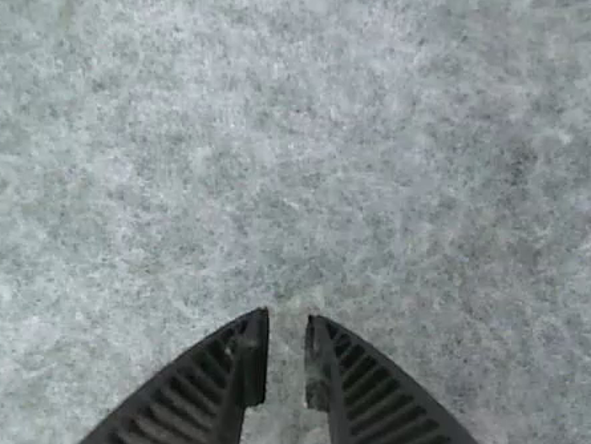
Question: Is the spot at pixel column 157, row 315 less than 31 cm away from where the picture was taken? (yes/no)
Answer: Yes

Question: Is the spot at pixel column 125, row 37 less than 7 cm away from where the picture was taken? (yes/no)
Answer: No

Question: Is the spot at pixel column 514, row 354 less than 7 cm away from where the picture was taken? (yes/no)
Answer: No

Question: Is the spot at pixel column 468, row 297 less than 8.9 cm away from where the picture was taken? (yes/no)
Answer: No

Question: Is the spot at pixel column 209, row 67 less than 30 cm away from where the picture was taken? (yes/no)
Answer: Yes

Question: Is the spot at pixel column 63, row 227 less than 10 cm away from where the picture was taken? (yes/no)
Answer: No

